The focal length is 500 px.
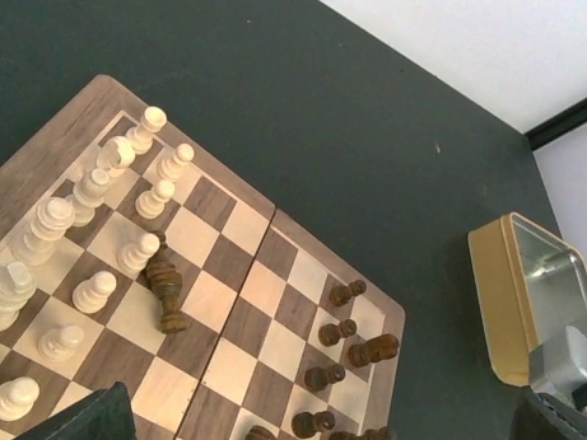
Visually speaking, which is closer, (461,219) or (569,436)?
(569,436)

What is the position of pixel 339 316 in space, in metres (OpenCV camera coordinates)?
(0.034, 0.070, 0.360)

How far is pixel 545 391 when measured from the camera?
0.19 m

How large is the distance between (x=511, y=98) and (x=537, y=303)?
1.197 feet

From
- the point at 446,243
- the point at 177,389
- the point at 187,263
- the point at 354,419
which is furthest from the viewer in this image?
the point at 446,243

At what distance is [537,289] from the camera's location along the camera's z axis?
0.64m

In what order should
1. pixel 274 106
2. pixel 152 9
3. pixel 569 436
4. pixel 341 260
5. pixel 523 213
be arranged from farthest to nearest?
pixel 523 213
pixel 274 106
pixel 152 9
pixel 341 260
pixel 569 436

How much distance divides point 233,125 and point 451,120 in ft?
1.30

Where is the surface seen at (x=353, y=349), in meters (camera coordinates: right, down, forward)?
(0.043, 0.092, 0.349)

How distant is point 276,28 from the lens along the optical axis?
1.699ft

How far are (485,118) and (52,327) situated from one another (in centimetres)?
71.8

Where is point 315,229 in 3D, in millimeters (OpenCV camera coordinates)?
(19, 8, 421)

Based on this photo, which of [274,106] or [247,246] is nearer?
[247,246]

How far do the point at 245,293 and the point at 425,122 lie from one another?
16.38 inches

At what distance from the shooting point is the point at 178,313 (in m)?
0.27

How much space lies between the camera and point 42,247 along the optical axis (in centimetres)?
23.8

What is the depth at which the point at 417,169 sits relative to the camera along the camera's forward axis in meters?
0.57

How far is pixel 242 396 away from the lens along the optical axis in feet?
0.93

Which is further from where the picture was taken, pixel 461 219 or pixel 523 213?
pixel 523 213

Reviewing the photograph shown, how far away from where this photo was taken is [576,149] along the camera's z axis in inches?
33.70

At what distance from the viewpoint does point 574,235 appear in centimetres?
81.5

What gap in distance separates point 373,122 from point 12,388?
1.460 ft

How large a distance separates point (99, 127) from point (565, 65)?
0.73 meters
